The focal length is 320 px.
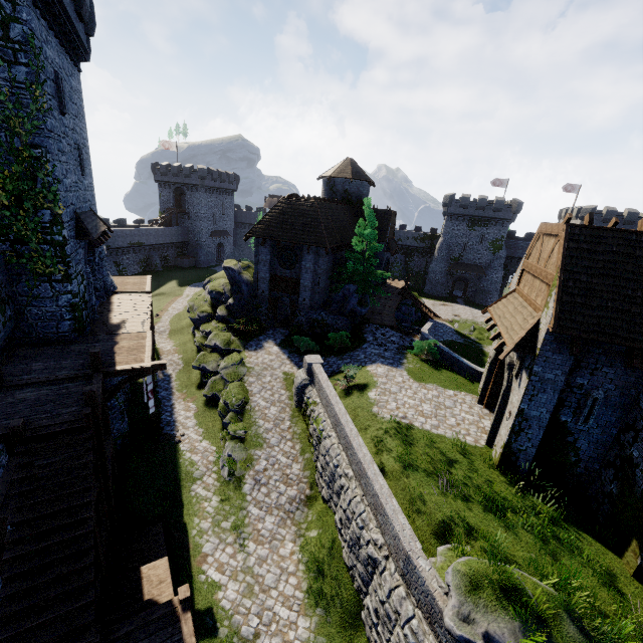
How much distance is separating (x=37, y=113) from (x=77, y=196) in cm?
495

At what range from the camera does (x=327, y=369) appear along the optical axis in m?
21.4

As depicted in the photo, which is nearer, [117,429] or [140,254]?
[117,429]

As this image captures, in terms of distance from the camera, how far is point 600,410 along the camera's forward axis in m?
10.7

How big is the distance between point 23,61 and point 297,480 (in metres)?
20.2

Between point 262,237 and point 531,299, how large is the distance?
19.3 metres

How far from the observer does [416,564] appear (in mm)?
8781

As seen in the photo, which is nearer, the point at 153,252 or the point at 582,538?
the point at 582,538

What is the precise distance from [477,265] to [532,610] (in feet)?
181

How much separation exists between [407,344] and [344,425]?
11.2 meters

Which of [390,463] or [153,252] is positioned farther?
[153,252]

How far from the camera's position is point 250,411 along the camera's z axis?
62.6ft

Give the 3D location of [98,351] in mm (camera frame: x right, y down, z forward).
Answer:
(-8760, 1167, 12656)

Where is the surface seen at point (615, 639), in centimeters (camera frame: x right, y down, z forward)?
(678, 734, 742)

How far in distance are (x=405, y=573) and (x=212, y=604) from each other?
6.90 metres

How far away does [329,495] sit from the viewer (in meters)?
13.9

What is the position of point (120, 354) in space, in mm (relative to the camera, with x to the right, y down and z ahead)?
(-9124, 1479, 14562)

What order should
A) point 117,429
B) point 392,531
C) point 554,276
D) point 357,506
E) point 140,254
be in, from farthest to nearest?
1. point 140,254
2. point 117,429
3. point 357,506
4. point 554,276
5. point 392,531

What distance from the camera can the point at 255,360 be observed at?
23266mm

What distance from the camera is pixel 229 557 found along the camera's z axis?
41.3 feet

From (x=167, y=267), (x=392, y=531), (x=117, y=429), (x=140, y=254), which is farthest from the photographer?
(x=167, y=267)

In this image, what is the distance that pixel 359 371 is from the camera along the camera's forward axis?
19.8m

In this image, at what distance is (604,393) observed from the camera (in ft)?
34.6
